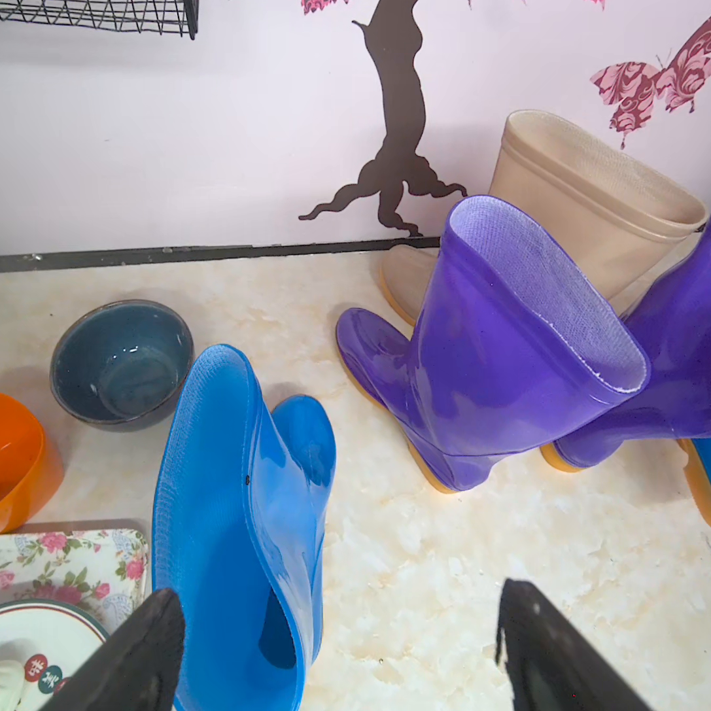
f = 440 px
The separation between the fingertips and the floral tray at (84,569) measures 42.0 centimeters.
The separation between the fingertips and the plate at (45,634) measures 41.2 centimeters.
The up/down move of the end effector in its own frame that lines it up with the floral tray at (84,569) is 26.1 centimeters down.
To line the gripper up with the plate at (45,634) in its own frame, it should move 25.0 centimeters left and 27.5 centimeters down.
